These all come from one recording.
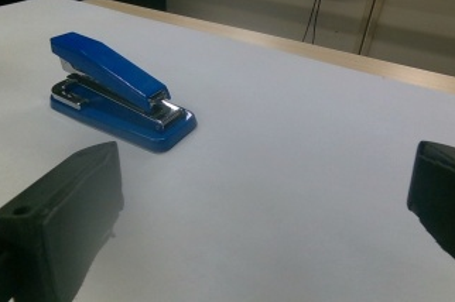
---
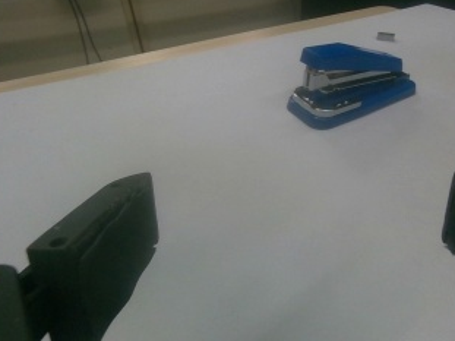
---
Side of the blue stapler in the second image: right.
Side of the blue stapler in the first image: left.
